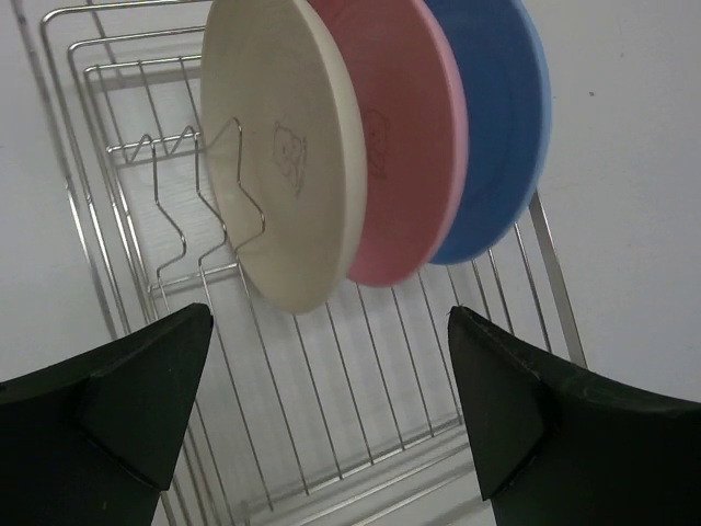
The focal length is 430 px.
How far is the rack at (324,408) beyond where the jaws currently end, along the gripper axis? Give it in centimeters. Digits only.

6.0

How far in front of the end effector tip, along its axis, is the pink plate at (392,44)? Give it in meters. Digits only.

0.157

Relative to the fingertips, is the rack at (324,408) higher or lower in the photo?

Lower

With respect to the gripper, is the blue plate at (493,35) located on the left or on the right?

right

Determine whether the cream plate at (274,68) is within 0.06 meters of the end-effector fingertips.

No

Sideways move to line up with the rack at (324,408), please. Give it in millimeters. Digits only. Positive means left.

+10

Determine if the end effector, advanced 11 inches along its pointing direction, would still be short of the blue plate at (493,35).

No

